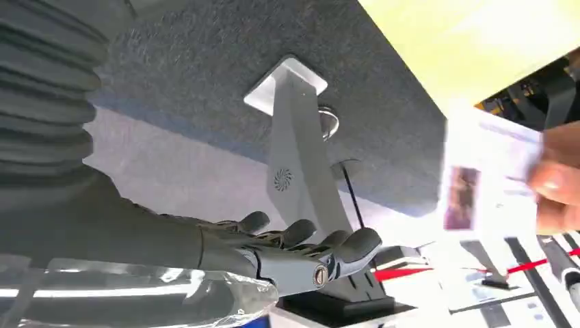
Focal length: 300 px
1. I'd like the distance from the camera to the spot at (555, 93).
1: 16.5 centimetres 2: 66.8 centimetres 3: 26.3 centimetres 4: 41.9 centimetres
2
